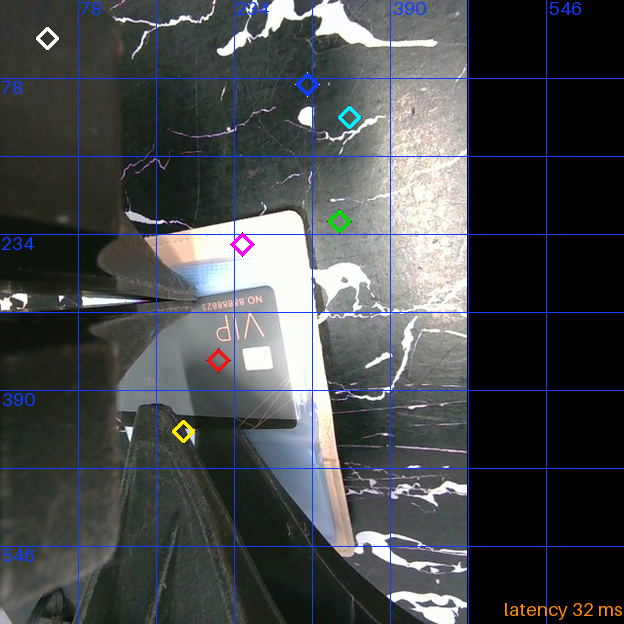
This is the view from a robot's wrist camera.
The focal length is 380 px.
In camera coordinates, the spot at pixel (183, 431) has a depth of 127 mm.
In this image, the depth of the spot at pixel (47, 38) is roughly 30 mm.
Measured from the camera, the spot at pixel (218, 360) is 154 mm away.
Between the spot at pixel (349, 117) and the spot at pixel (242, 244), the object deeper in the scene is the spot at pixel (242, 244).
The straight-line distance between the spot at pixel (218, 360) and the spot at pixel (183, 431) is 35 mm.
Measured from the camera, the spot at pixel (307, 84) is 119 mm away.
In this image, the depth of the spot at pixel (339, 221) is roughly 132 mm.
